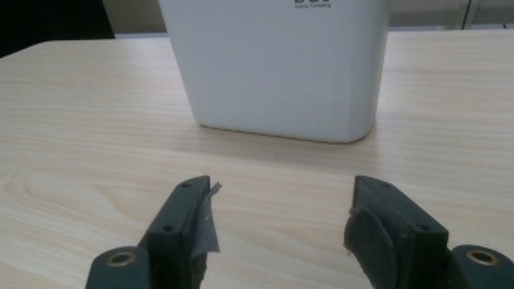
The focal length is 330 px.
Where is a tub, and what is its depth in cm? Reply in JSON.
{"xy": [276, 67], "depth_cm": 20.7}
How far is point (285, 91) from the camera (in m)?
0.217
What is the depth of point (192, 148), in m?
0.247
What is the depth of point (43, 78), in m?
0.420
